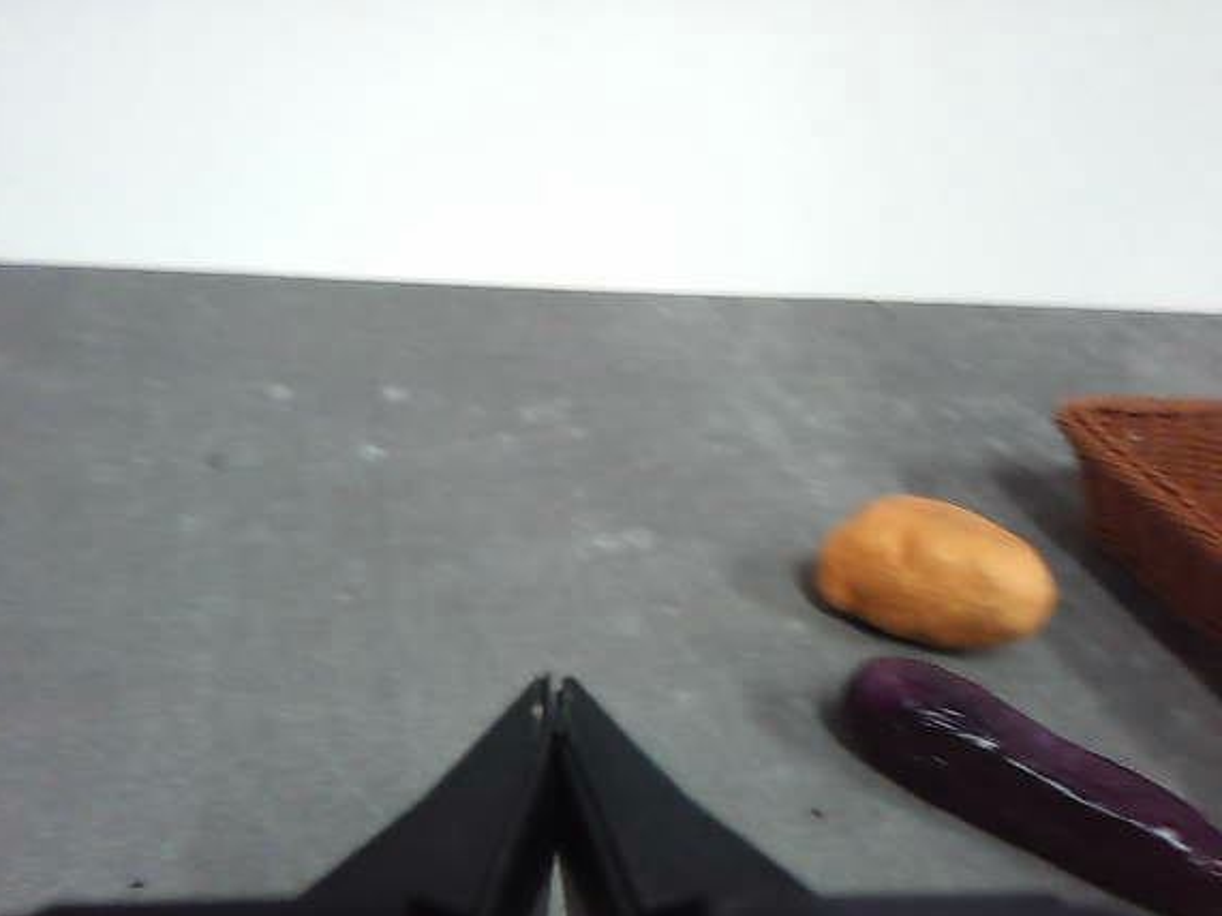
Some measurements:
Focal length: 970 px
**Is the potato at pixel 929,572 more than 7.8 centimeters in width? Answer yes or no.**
no

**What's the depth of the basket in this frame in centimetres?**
45.3

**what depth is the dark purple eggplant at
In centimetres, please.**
33.1

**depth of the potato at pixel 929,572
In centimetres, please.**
39.6

